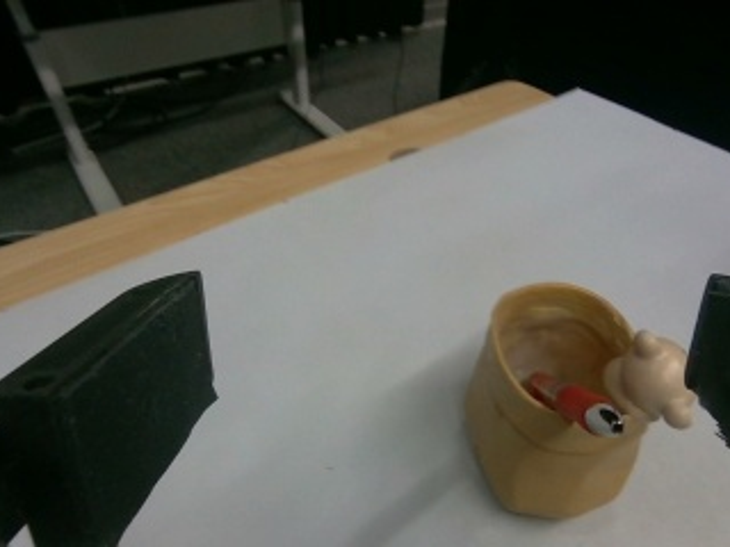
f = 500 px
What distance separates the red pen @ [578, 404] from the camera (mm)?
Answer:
168 millimetres.
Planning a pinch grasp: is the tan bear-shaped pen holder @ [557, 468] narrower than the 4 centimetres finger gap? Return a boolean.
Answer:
False
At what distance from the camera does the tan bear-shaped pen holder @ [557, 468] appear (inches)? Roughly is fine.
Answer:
8 inches.
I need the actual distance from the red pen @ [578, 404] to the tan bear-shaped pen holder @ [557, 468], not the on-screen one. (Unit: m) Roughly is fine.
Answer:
0.05 metres.
